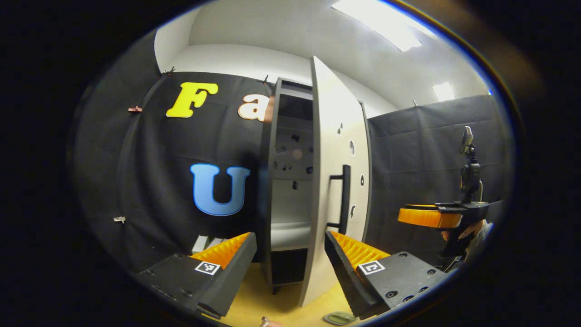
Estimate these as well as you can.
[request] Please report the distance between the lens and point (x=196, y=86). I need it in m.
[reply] About 0.661 metres.
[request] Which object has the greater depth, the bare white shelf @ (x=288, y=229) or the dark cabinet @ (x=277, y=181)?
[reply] The dark cabinet.
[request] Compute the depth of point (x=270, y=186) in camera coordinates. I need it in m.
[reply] About 0.377 metres.
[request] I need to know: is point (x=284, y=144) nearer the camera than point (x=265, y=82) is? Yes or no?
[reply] Yes.
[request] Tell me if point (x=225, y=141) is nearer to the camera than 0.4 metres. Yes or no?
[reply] No.
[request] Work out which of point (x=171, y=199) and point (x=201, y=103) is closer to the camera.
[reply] Point (x=171, y=199).
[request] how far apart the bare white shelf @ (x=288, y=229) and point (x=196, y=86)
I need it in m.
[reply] About 1.077 metres.
